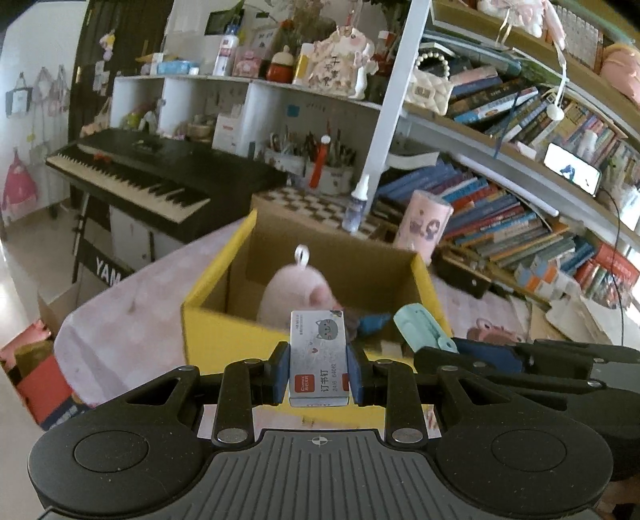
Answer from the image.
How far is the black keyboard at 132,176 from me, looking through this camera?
about 66.1cm
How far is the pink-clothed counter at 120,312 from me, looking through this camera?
about 32.8cm
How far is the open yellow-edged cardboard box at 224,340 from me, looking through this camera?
about 22.8cm
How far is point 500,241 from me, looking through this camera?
about 69.1cm
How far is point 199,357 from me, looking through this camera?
about 24.4cm
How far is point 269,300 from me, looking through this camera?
about 29.4cm
